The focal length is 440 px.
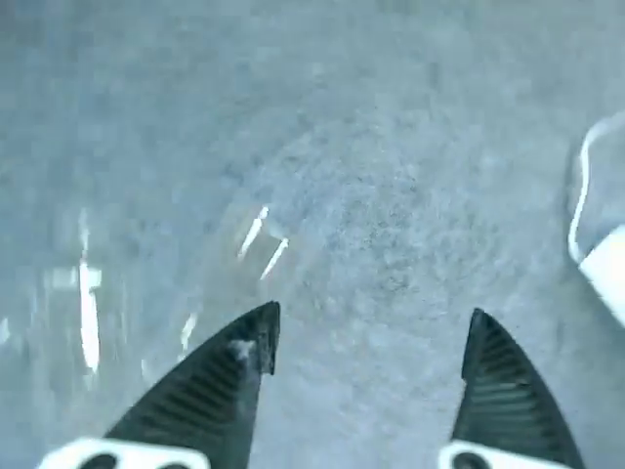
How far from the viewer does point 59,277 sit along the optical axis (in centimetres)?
20.1

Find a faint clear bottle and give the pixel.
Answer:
(226, 265)

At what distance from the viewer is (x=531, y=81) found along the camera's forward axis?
201 mm

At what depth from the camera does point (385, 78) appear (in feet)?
0.638

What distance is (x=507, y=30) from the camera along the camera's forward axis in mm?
195

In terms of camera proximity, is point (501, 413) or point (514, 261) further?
point (514, 261)

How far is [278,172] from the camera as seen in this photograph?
0.200m

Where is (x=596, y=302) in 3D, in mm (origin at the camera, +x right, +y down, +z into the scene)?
(145, 36, 234)

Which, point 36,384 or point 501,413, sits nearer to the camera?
point 501,413

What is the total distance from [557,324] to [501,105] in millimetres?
120

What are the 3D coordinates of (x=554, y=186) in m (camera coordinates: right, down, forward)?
(0.112, -0.024, 0.215)

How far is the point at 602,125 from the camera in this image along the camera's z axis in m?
0.210

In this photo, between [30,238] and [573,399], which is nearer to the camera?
[30,238]

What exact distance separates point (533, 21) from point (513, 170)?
0.066 metres

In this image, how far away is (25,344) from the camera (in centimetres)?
20.7

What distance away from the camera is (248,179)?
19.9 centimetres

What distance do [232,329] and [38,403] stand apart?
0.555 ft

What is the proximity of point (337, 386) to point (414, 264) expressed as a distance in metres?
0.076
